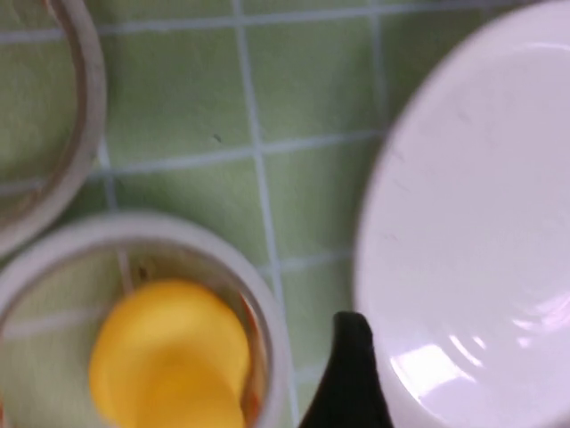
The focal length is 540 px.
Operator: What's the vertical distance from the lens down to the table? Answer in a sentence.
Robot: The camera is at 17.5 centimeters.
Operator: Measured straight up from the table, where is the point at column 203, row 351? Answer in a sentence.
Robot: Its height is 2.3 centimeters.
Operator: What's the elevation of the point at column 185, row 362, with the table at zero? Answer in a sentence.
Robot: Its height is 2.6 centimeters.
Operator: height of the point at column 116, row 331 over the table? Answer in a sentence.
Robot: It's 1.6 centimeters up.
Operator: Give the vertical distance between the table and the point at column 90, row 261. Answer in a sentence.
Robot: It's 0.0 centimeters up.
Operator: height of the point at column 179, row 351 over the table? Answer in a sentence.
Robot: It's 2.4 centimeters up.
